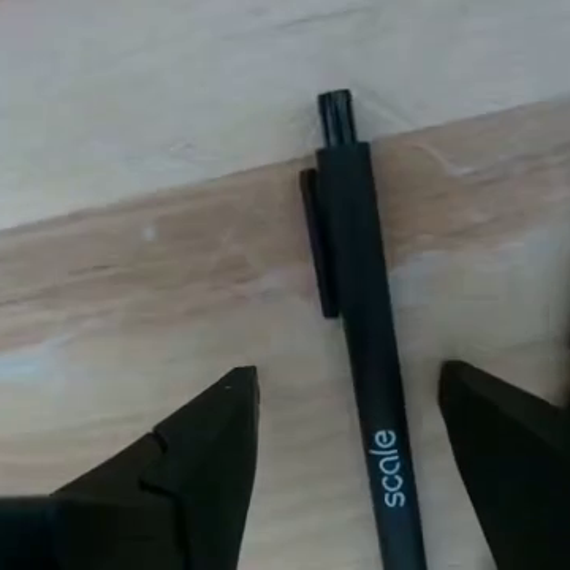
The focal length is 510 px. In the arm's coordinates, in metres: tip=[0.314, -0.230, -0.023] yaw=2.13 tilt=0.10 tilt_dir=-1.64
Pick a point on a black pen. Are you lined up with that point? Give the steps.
Black pen: at (360, 319)
Where the gripper would land: (347, 380)
Gap right in the picture ≈ 0.001 m
Gap up in the picture ≈ 0.021 m
Picture right, in the arm's axes = (cos(yaw), sin(yaw)) = (cos(2.13), sin(2.13)) = (-0.531, 0.848)
Picture up, in the arm's axes = (-sin(yaw), cos(yaw)) = (-0.848, -0.531)
Move = gap right · picture right + gap up · picture up = 0.001 · (-0.531, 0.848) + 0.021 · (-0.848, -0.531) = (-0.018, -0.010) m
New position = tip + move = (0.314, -0.230) + (-0.018, -0.010) = (0.296, -0.240) m
Length of the move = √((-0.018)² + (-0.010)²) = 0.021 m
Lined up (within 0.02 m)? 0.021 ≥ 0.02, so no
